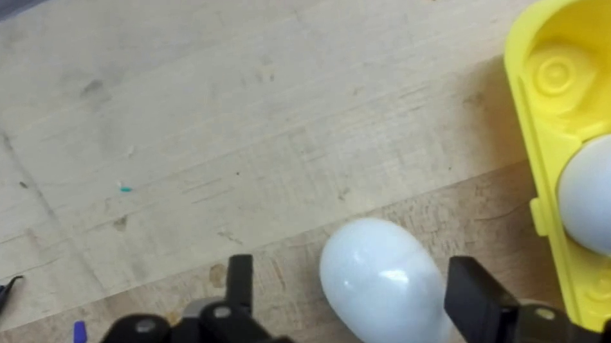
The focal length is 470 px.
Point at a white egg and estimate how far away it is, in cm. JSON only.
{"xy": [381, 278], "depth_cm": 18.2}
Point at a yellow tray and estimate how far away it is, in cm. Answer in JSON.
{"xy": [590, 47], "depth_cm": 18.3}
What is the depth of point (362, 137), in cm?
20.8
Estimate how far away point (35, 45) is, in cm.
21.4
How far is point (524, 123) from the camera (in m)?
0.17
